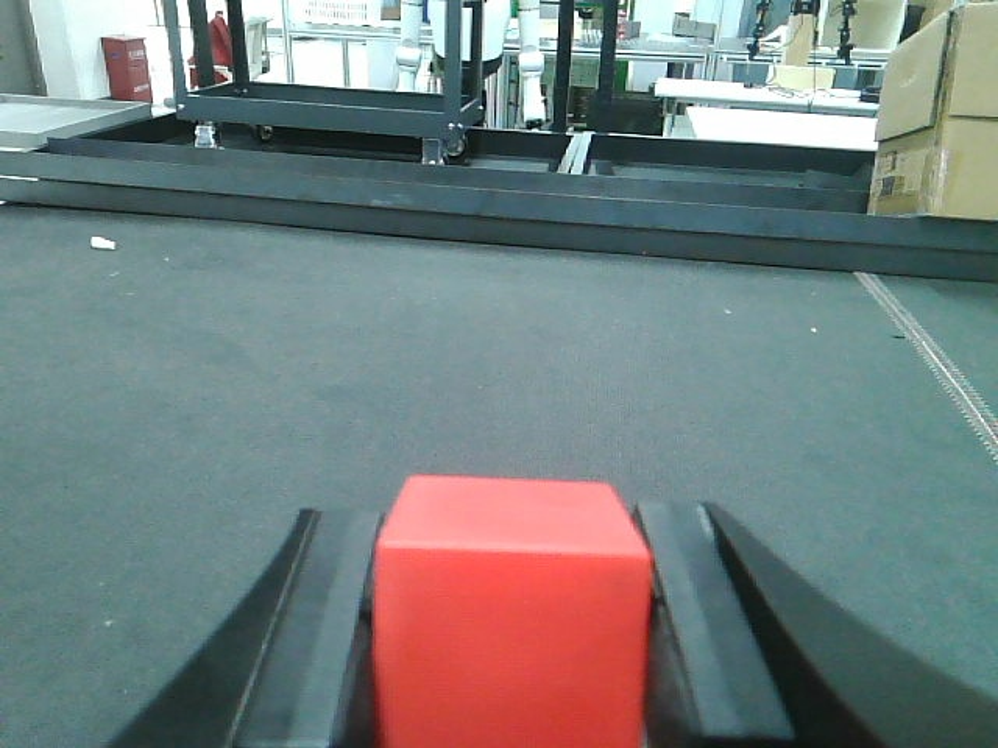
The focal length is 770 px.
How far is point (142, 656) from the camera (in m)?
0.425
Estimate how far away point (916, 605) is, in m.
0.485
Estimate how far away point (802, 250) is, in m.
1.015
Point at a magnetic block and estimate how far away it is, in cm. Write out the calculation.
Location: (515, 583)
Edge pixels: (375, 611), (649, 611)
Size in pixels = 649 − 375 = 274 px
Real size ≈ 3.2 cm
Depth = focal length × real size ÷ size in pixels = 770 × 3.2 ÷ 274 = 9.0 cm
